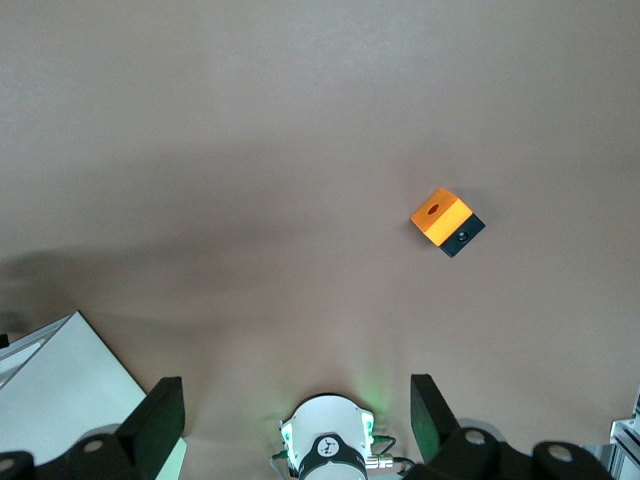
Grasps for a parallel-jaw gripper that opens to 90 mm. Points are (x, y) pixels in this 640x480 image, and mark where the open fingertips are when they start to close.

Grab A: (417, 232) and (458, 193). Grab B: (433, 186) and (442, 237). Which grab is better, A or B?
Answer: A

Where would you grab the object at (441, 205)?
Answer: [[426, 240], [468, 203]]

